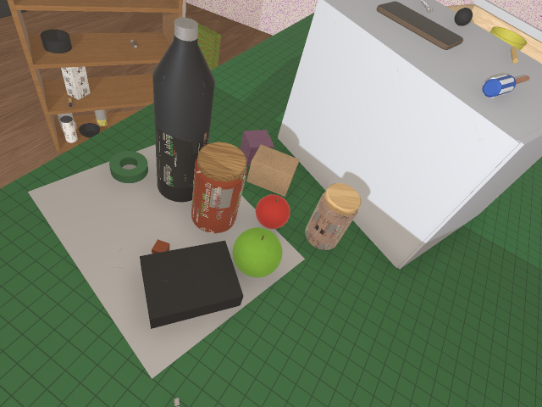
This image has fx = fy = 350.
The estimated depth of the box at (189, 283) from the camera is 0.523m.
The actual distance between the box at (189, 283) and the jar at (218, 186) is close to 0.150m.
The straight-line distance between the phone at (420, 25) and the cube at (160, 247) is 0.576m.
Measured point to point, the spot at (199, 176) and the spot at (34, 245) are 0.281m apart.
Relative to the camera, the jar at (218, 186) sits at a depth of 0.531m.
The depth of the spot at (199, 176) is 0.534m.
